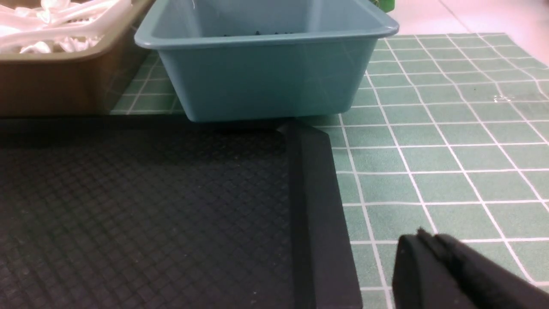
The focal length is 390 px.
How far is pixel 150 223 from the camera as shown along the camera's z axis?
304 millimetres

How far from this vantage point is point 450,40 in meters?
0.59

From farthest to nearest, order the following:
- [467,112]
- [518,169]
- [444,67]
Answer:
[444,67]
[467,112]
[518,169]

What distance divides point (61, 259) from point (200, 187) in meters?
0.12

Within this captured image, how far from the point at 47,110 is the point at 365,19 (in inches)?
13.39

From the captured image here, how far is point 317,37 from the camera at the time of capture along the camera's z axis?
1.043 feet

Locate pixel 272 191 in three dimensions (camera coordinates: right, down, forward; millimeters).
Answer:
(-9, 26, 332)

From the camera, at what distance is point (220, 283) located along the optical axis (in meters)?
0.26

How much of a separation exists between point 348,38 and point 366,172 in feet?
0.39

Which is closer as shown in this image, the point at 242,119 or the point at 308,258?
the point at 308,258

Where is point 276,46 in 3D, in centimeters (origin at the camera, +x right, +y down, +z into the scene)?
(-0.5, -9.6, 32.5)

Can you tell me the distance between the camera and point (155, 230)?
11.74 inches

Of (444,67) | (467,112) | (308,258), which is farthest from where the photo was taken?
(444,67)

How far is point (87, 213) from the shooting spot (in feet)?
1.03

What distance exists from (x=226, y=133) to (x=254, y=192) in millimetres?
95

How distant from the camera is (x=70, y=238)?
0.29 metres

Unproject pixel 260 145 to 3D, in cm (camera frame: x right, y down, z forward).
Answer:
(-2.2, -1.6, 38.5)

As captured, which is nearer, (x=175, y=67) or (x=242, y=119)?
(x=175, y=67)

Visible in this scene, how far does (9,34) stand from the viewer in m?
0.42

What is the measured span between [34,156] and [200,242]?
20.4 cm

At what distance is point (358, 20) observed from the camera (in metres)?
0.41

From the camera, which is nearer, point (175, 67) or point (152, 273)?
point (152, 273)

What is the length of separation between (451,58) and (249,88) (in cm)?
32.8
